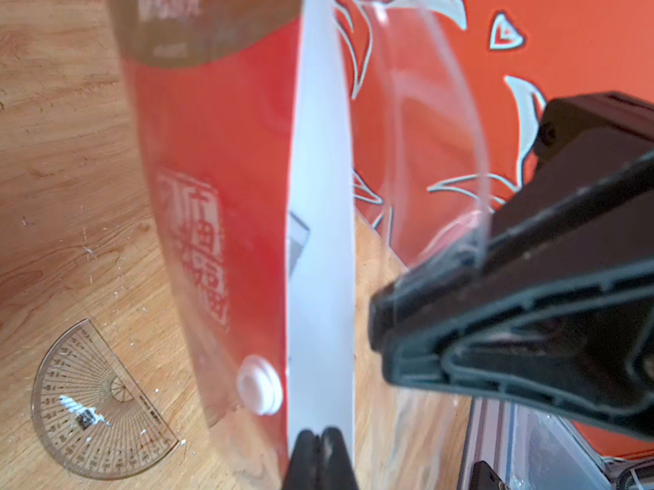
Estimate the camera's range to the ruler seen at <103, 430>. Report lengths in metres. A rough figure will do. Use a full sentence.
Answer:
The ruler seen at <103, 430> is at a depth of 0.24 metres.
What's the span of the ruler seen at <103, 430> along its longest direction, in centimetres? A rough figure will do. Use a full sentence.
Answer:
Based on the photo, the length of the ruler seen at <103, 430> is estimated at 9 centimetres.
